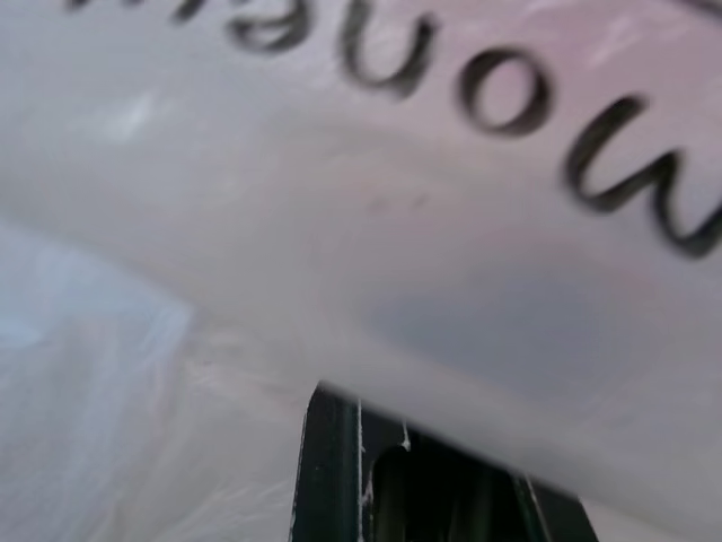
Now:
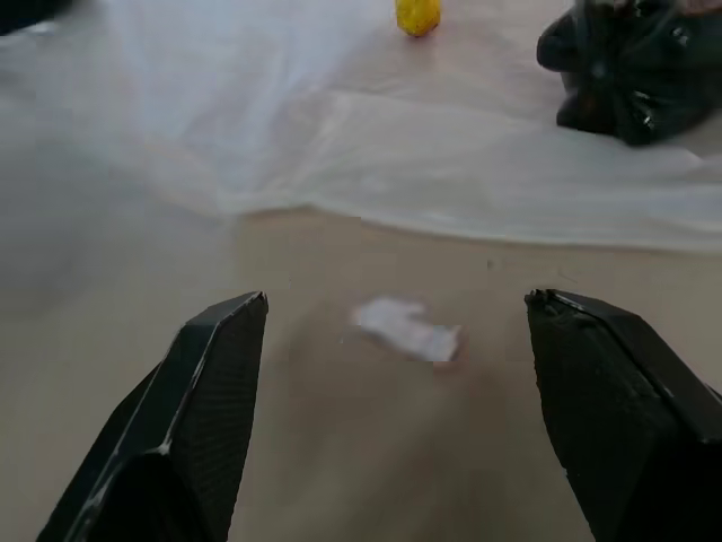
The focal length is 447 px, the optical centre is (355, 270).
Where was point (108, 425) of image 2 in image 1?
on the gripper
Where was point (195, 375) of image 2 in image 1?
on the gripper
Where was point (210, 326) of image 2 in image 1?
on the gripper
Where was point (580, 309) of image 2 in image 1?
on the gripper
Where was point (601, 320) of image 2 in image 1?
on the gripper
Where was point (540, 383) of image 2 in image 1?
on the gripper
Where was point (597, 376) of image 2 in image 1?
on the gripper
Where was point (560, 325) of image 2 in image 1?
on the gripper
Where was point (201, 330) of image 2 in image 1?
on the gripper
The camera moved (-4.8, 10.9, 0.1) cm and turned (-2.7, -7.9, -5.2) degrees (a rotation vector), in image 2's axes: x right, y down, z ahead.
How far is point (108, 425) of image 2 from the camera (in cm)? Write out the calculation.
Same point in image 1: it moves with the camera, so can't triangulate
Depth by eye ≈ 5.9 cm
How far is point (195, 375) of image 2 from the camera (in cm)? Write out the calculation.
Same point in image 1: it moves with the camera, so can't triangulate
Depth by eye ≈ 6.4 cm
